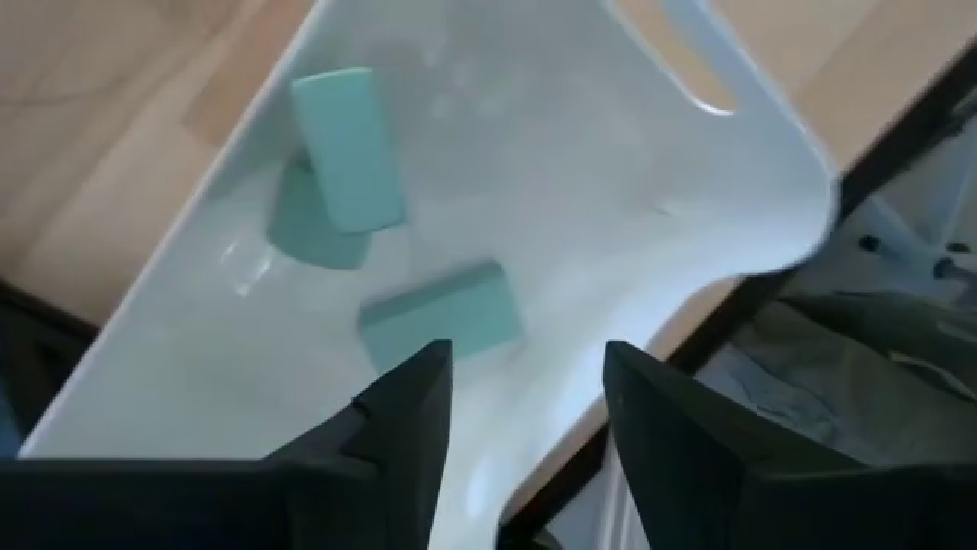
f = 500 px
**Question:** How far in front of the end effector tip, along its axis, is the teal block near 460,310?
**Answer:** Around 3.6 in.

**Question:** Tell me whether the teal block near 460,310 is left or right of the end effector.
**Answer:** Left.

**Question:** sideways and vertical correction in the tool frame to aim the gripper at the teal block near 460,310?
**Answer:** 0.9 in left, 1.1 in down.

